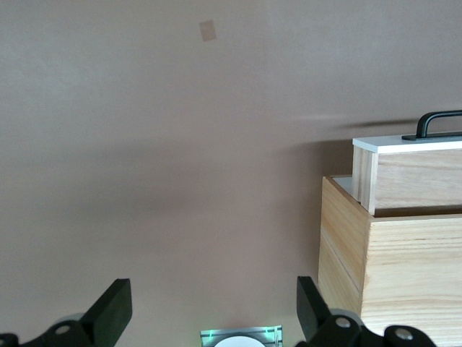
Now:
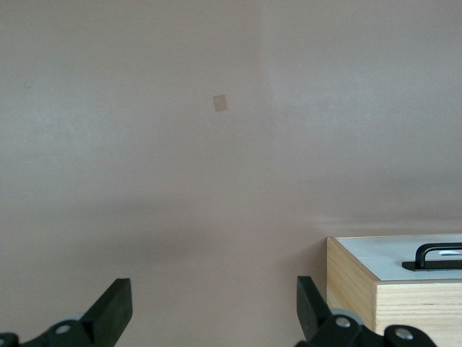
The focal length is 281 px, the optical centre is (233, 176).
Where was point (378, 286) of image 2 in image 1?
[372, 223]
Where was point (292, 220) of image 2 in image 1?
[287, 159]
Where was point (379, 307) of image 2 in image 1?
[371, 243]
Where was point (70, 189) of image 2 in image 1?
[52, 133]
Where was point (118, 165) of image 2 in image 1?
[100, 105]
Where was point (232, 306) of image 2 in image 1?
[227, 245]
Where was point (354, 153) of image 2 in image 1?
[356, 87]
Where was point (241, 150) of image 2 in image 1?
[233, 86]
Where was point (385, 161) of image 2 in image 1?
[388, 95]
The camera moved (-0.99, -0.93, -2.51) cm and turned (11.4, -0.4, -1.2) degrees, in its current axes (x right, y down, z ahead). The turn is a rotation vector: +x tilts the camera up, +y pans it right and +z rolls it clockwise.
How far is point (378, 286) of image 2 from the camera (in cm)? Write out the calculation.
Match in image 1: (372, 223)
Lens distortion: small
Corrected for the turn = (372, 223) rotated by (-11.4, 0.4, 1.2) degrees = (381, 287)
Parallax in x = 381 − 378 = 3 px, too small to triangulate
Depth by eye ≈ 36.0 cm
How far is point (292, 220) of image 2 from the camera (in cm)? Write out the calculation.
Match in image 1: (287, 159)
Lens distortion: small
Corrected for the turn = (287, 159) rotated by (-11.4, 0.4, 1.2) degrees = (289, 216)
Parallax in y = 216 − 220 = -4 px, too small to triangulate
Depth by eye ≈ 56.4 cm
